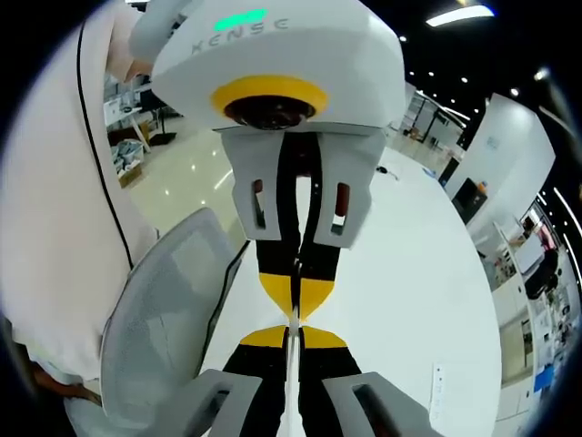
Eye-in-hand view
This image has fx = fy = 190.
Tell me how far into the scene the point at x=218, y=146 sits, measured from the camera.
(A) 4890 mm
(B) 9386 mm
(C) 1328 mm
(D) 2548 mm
D
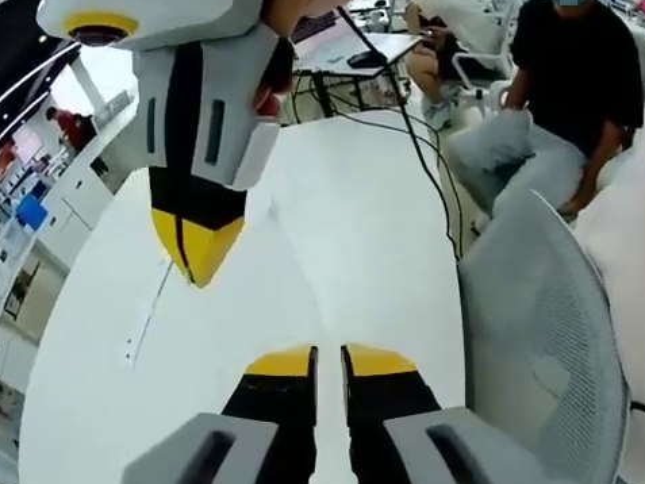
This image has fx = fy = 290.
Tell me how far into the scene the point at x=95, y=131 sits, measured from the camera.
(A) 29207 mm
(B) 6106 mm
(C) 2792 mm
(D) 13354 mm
C
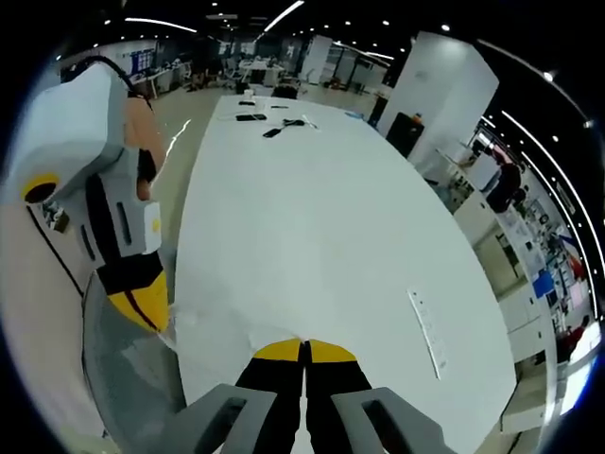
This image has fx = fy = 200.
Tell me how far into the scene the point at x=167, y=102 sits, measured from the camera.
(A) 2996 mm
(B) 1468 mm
A
